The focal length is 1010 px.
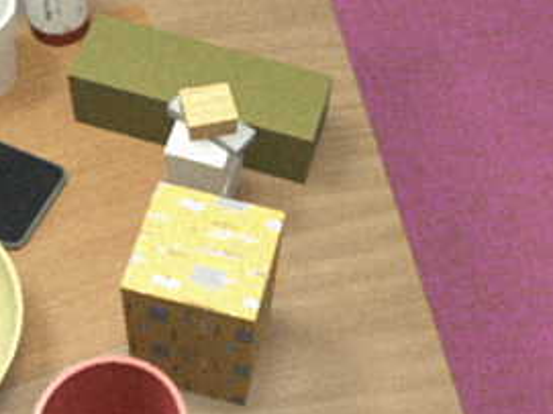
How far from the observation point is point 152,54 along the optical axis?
2.329ft

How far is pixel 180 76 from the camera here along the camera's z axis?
0.701 metres

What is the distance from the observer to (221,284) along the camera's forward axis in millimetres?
537

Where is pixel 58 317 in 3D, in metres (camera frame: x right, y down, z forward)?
(-0.143, 0.072, 0.661)

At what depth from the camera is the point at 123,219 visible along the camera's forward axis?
27.66 inches

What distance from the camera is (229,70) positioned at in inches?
27.85

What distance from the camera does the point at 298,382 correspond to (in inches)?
25.58

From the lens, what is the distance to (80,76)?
2.281 ft

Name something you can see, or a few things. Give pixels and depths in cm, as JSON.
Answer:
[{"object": "block", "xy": [160, 64], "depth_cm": 70.6}]

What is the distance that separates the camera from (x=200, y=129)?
0.623 meters
